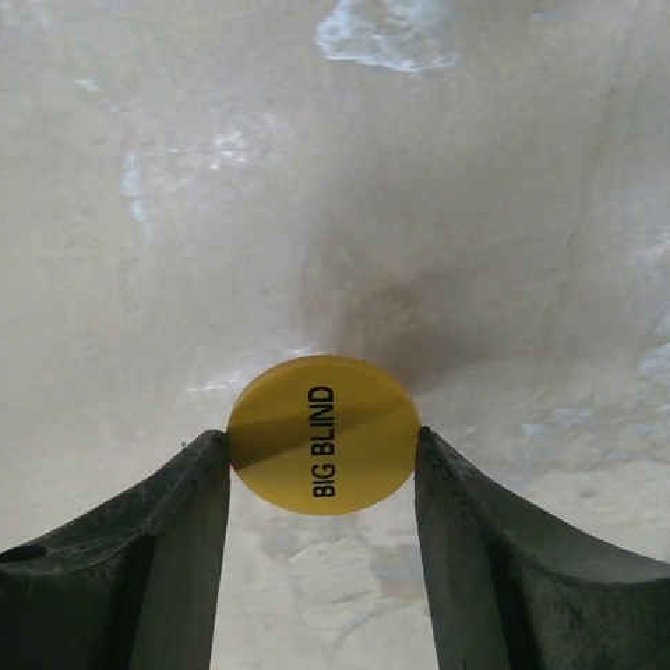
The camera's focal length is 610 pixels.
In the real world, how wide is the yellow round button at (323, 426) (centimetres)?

4.5 cm

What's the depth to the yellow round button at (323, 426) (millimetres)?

143 mm

